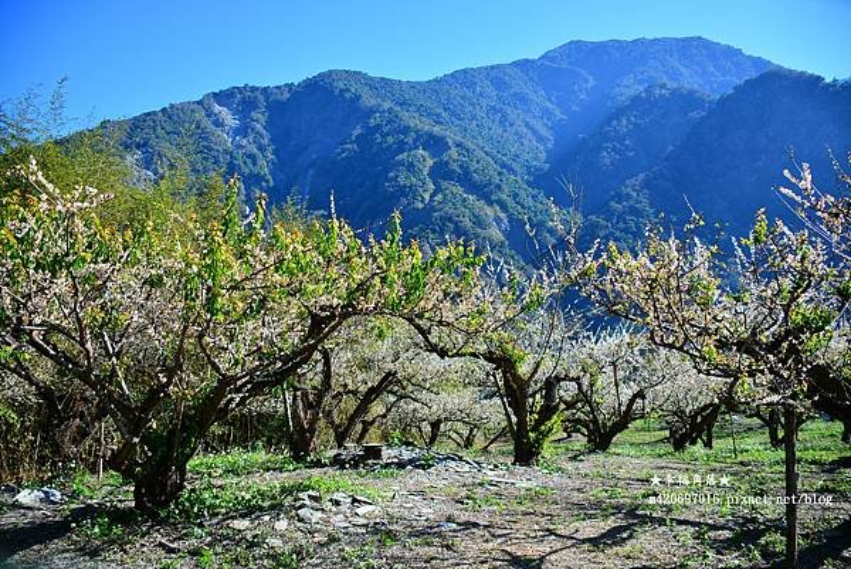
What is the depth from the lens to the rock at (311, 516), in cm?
853.1
